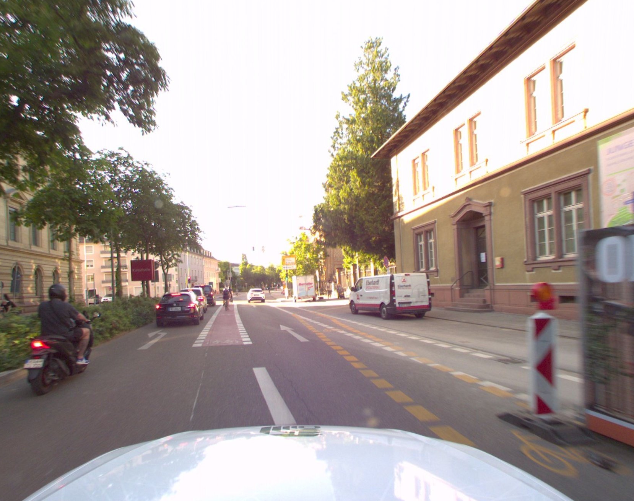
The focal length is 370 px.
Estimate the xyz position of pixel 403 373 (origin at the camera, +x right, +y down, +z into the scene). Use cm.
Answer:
(147, 211, 638)

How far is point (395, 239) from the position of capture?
2566cm

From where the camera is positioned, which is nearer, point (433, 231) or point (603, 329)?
point (603, 329)

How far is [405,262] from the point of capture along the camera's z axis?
80.1ft

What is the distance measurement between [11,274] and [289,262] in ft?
87.5

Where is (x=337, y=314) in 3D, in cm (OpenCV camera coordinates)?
(103, 336, 1957)

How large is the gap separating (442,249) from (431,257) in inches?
46.1

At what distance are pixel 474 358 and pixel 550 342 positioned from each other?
3931mm

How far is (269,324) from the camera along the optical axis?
15319 mm

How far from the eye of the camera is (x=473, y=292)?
1835 cm

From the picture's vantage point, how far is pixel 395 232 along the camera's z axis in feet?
84.2

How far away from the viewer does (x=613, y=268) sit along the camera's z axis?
3.70 metres

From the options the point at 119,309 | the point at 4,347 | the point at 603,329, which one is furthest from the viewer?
the point at 119,309

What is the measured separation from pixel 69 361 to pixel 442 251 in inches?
720

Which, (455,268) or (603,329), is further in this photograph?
(455,268)

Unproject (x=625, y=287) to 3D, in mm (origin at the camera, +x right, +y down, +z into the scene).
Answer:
(2754, 348, 3579)

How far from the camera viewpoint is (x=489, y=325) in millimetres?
12897

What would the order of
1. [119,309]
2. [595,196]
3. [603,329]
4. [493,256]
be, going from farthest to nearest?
[493,256] > [119,309] > [595,196] > [603,329]

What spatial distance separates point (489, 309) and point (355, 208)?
12616mm

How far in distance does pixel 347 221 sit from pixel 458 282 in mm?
11687

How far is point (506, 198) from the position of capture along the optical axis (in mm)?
15889

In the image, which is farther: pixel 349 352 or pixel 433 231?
pixel 433 231

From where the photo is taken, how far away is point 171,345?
9657mm
